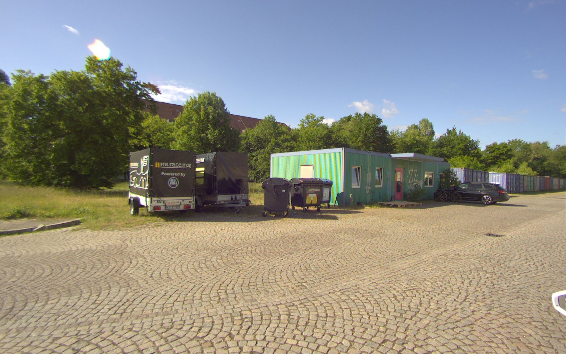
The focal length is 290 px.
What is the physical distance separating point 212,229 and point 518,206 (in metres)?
17.3

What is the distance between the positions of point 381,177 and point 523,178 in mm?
40974

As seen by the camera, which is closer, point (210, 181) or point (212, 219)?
point (212, 219)

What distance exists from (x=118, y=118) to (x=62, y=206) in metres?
19.4

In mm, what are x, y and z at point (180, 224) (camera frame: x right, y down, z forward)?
(-3178, 1325, 8799)

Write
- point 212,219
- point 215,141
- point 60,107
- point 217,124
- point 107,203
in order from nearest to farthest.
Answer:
point 212,219 < point 107,203 < point 60,107 < point 215,141 < point 217,124

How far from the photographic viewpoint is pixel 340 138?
4266cm

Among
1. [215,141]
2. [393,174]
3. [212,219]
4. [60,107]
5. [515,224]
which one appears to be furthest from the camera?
[215,141]

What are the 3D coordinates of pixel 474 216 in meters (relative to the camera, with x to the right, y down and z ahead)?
(7.96, 1.49, 12.23)

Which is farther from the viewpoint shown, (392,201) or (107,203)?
(392,201)

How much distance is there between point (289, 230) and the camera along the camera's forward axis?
8.46m

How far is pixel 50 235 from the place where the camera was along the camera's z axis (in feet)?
23.5

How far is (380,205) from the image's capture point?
15200 mm

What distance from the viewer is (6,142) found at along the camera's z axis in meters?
20.6

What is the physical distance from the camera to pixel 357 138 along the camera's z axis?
52.3 meters

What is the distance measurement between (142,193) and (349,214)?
7.60m

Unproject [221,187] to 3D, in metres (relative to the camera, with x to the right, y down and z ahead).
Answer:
(-2.56, 0.32, 11.61)

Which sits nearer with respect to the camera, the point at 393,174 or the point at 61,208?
the point at 61,208

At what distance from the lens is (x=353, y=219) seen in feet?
33.9

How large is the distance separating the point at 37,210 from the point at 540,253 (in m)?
13.8

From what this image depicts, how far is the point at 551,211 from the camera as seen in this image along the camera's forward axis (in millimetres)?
14779

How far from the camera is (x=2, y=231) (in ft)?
24.5

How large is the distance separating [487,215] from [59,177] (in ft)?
106
